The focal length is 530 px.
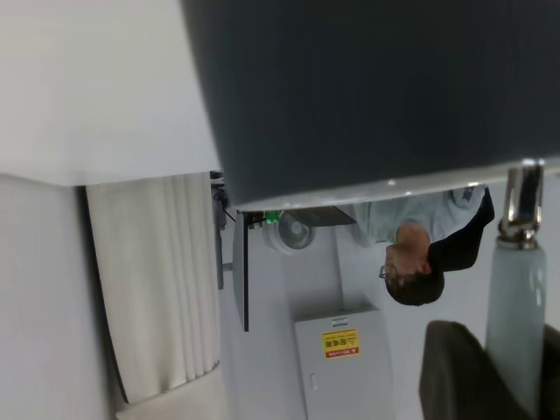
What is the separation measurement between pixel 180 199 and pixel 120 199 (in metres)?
0.09

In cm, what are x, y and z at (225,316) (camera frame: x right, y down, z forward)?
(-34.1, 69.1, 361.6)

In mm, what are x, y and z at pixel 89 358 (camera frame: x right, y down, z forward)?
(-262, 203, 758)

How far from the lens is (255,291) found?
11.860ft

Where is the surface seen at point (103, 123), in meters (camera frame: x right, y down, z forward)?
(-0.121, -0.064, 0.376)

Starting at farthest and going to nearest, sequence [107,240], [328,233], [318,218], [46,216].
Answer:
[328,233]
[318,218]
[107,240]
[46,216]

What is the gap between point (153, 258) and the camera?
2.614ft

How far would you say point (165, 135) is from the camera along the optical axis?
1.444ft

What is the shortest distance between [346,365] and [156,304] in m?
3.03

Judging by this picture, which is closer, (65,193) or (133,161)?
(133,161)

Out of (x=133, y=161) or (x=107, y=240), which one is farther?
(x=107, y=240)

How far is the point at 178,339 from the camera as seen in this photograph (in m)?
0.82

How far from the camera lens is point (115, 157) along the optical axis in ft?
1.70

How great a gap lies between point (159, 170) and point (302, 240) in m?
2.99

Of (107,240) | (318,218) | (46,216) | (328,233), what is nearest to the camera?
(46,216)

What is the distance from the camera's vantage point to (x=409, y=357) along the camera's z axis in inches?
142.60

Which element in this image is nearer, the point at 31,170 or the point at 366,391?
the point at 31,170

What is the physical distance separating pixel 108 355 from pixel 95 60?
67.8 centimetres

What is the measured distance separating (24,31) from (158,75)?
7.9 cm

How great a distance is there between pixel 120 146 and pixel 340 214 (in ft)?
5.55

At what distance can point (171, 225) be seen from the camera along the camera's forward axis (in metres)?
0.81

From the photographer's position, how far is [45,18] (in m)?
0.21

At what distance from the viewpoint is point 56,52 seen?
0.798 ft
